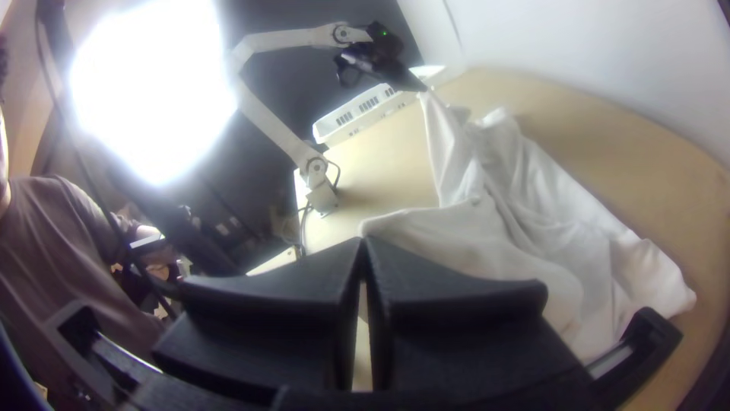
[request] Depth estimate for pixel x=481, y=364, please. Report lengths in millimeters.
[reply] about 32 millimeters
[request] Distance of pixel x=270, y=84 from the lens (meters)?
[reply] about 1.398 meters
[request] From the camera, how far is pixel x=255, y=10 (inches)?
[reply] about 49.1 inches
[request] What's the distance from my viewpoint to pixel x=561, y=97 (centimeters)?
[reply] about 50.2 centimeters
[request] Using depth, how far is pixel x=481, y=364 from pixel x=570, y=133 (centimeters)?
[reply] about 55.4 centimeters
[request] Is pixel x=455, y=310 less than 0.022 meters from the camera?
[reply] no
